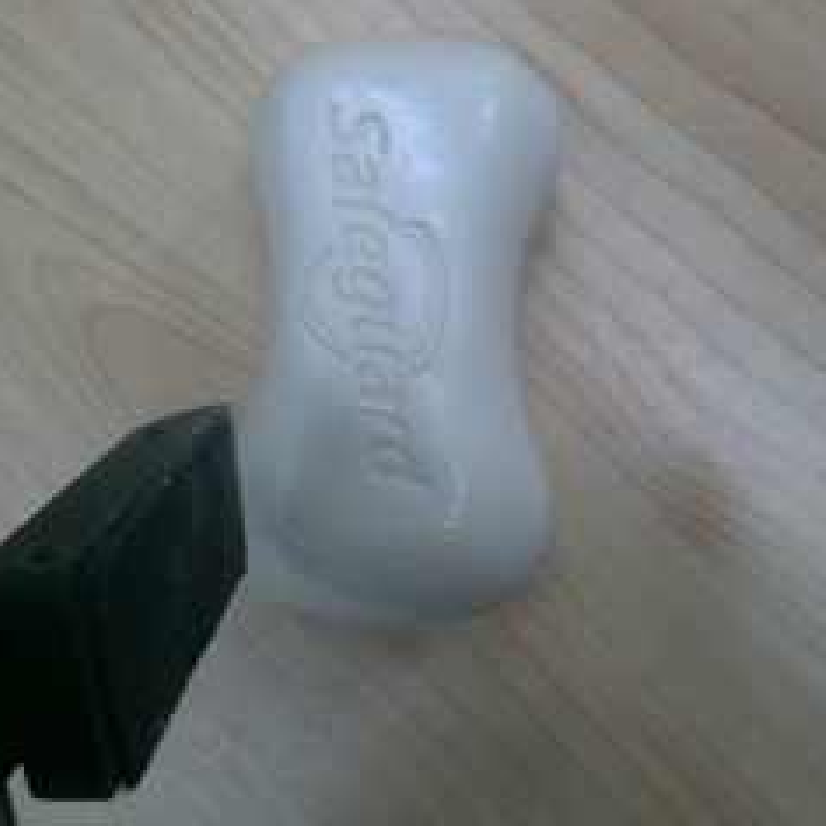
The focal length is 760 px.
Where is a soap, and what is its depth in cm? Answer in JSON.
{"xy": [400, 316], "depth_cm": 10.9}
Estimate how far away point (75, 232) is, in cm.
14.5
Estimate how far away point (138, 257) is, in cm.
14.4
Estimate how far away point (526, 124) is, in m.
0.117
